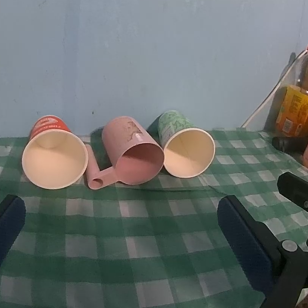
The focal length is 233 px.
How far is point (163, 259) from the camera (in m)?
0.23
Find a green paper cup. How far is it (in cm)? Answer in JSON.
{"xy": [184, 146], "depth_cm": 40.0}
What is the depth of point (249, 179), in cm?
37.3
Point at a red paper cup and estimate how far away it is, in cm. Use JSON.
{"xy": [54, 156], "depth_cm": 35.9}
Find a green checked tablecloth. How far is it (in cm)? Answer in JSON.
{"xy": [121, 251], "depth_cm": 23.6}
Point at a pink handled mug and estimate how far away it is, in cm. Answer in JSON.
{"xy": [134, 157], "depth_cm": 36.7}
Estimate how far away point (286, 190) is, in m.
0.14
